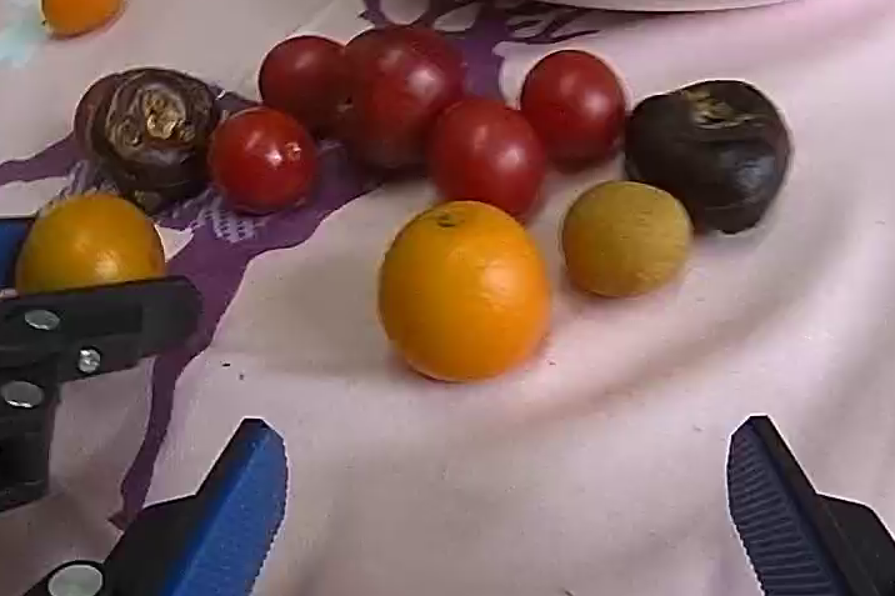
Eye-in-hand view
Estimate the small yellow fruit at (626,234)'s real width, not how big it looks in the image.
2.9 cm
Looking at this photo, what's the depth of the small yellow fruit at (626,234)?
16.6 cm
